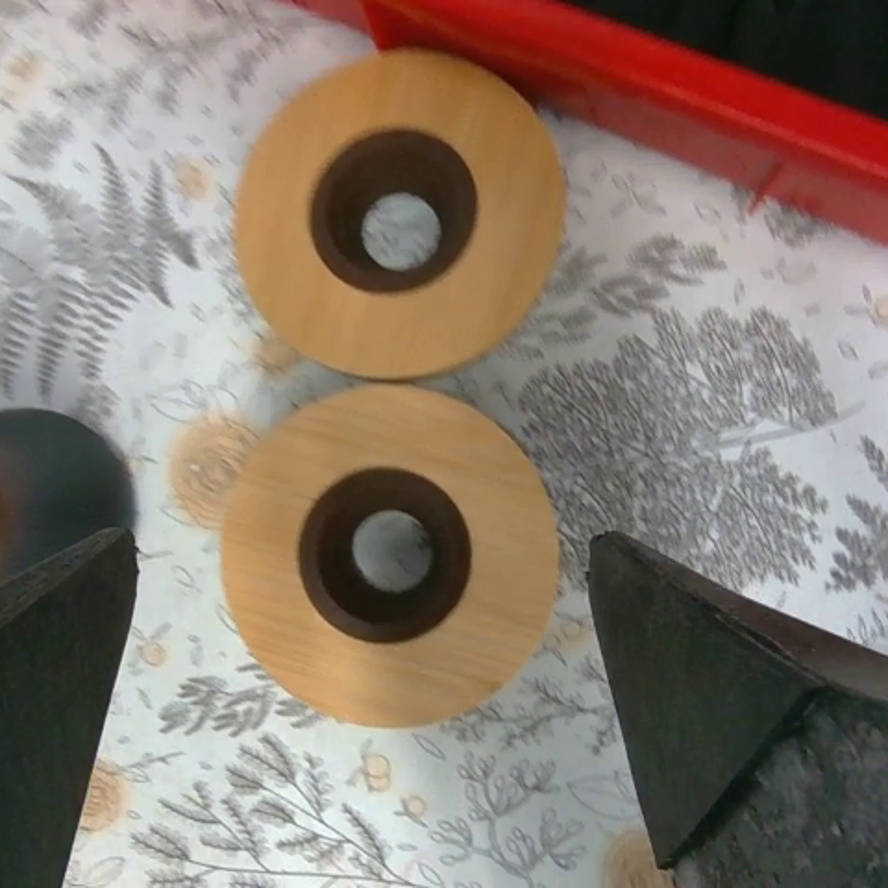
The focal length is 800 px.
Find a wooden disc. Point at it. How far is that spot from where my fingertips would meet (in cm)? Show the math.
Where the fingertips would meet: pixel (360, 552), depth ≈ 14.9 cm
Wooden disc: pixel (407, 124), depth ≈ 28.7 cm
Forward = object depth - fingertip depth = 28.7 - 14.9 = 13.8 cm
Right of the fingertips ≈ 1.6 cm
Down from the fingertips ≈ -13.6 cm
Distance = sqrt(forward^2 + right^2 + down^2) = sqrt(13.8^2 + 1.6^2 + (-13.6)^2) = 19.4 cm
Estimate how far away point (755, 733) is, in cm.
8.6
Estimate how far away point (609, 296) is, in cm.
29.6
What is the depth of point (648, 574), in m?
0.119
